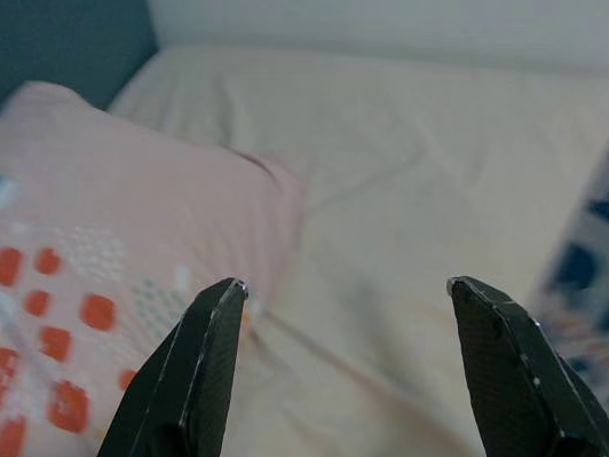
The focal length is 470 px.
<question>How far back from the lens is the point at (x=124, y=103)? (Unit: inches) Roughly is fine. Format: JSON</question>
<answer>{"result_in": 32}</answer>
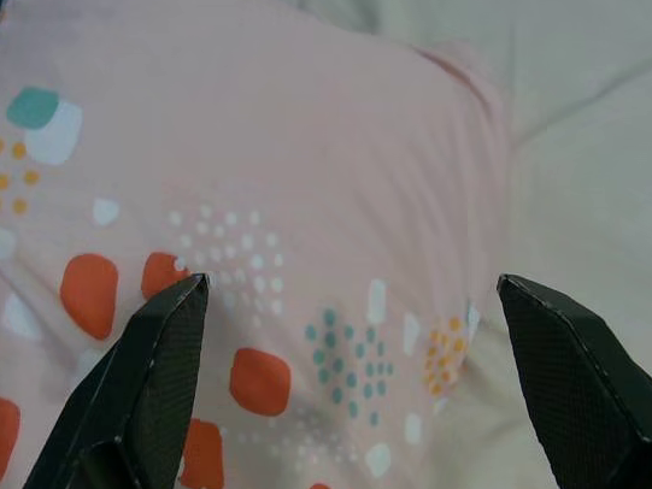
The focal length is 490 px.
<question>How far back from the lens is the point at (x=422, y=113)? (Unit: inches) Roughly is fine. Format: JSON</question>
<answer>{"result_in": 14}</answer>
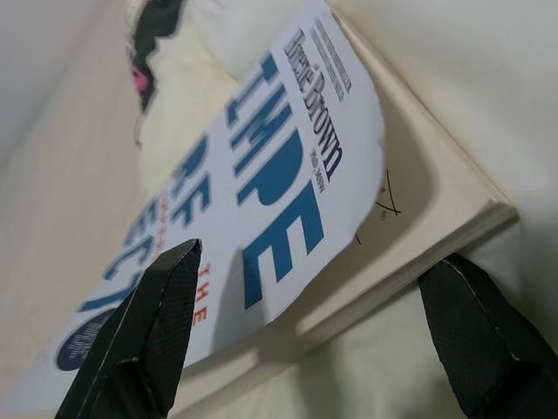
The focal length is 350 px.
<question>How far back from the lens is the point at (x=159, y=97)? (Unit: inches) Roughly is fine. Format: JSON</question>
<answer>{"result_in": 12}</answer>
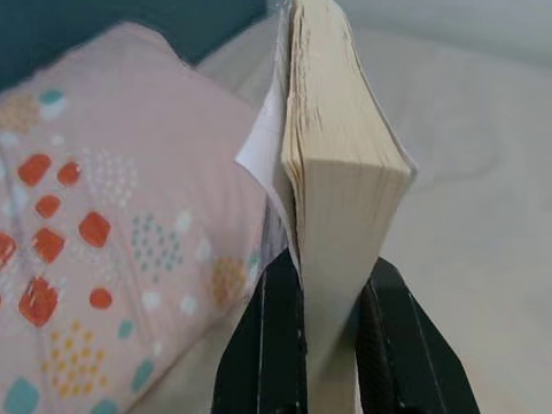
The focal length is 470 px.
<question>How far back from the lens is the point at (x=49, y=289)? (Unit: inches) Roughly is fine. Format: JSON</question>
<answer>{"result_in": 15}</answer>
